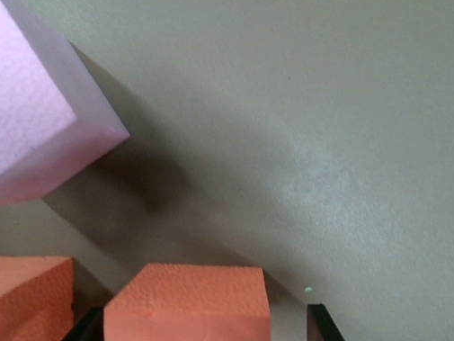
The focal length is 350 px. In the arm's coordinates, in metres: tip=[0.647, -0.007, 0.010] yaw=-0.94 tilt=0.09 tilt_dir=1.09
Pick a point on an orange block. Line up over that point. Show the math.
Orange block: at (186, 327)
Going straight down, the gripper lands at: (208, 310)
Error right in the image ~ -0.004 m
Error up in the image ~ 0.009 m (measured in the arm's xy plane; from this camera angle, the point appears below the landing spot)
Image right, in the arm's axes = (cos(yaw), sin(yaw)) = (cos(-0.94), sin(-0.94)) = (0.590, -0.808)
Image up, in the arm's axes = (-sin(yaw), cos(yaw)) = (0.808, 0.590)
Move = error right * image right + error up * image up = -0.004 * (0.590, -0.808) + 0.009 * (0.808, 0.590) = (0.005, 0.009) m
Target = tip + move = (0.647, -0.007) + (0.005, 0.009) = (0.652, 0.002) m
Distance to move = sqrt(0.005**2 + 0.009**2) = 0.010 m
Lined up before moving (within 0.02 m)? 0.010 < 0.02, so yes
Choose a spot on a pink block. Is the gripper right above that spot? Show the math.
Pink block: at (28, 119)
Going straight down, the gripper lands at: (208, 310)
Error right in the image ~ -0.056 m
Error up in the image ~ 0.083 m
Image right, in the arm's axes = (cos(yaw), sin(yaw)) = (cos(-0.94), sin(-0.94)) = (0.590, -0.808)
Image up, in the arm's axes = (-sin(yaw), cos(yaw)) = (0.808, 0.590)
Move = error right * image right + error up * image up = -0.056 * (0.590, -0.808) + 0.083 * (0.808, 0.590) = (0.034, 0.094) m
Target = tip + move = (0.647, -0.007) + (0.034, 0.094) = (0.681, 0.087) m
Distance to move = sqrt(0.034**2 + 0.094**2) = 0.100 m
Lined up (within 0.02 m)? 0.100 >= 0.02, so no
